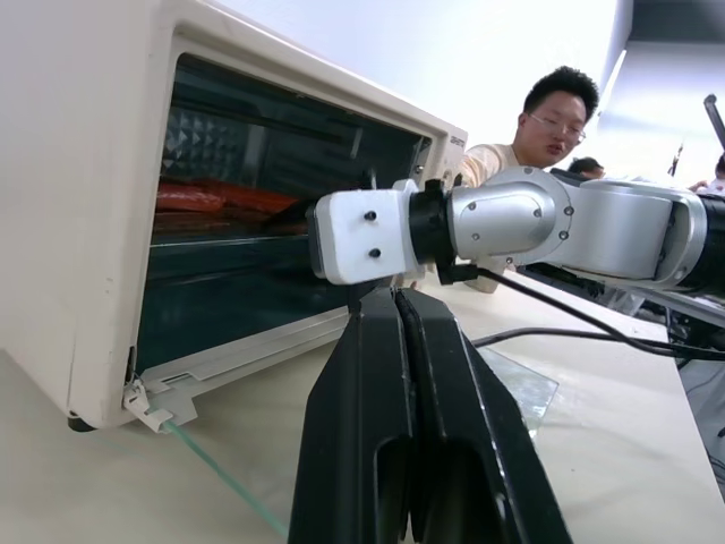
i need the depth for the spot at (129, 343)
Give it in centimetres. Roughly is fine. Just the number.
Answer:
18
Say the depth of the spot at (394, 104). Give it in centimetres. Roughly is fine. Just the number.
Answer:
25
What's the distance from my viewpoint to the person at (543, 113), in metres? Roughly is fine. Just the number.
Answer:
1.02
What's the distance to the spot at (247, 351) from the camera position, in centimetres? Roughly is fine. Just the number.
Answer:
24
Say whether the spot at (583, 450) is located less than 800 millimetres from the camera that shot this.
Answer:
Yes.
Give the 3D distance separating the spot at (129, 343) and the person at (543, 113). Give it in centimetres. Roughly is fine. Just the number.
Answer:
106
